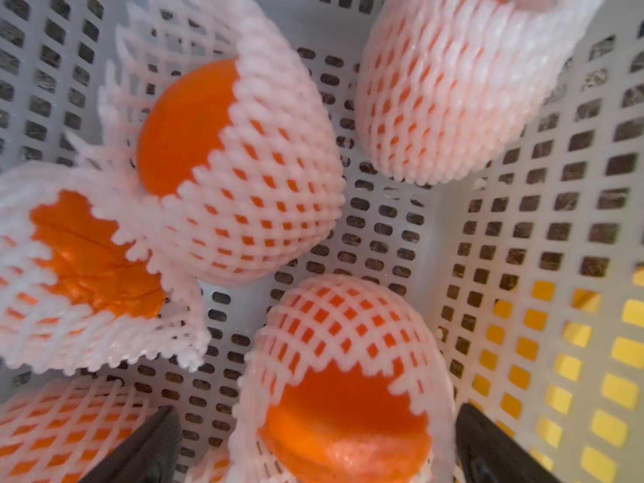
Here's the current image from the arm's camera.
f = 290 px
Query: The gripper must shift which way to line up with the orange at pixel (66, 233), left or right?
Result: Pretty sure it's left.
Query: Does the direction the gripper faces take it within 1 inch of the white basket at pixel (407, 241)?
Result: no
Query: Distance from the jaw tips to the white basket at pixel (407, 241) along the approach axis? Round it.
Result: 9 centimetres forward.
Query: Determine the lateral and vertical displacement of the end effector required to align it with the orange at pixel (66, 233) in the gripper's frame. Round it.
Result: It's 7 centimetres left and 5 centimetres up in the gripper's frame.
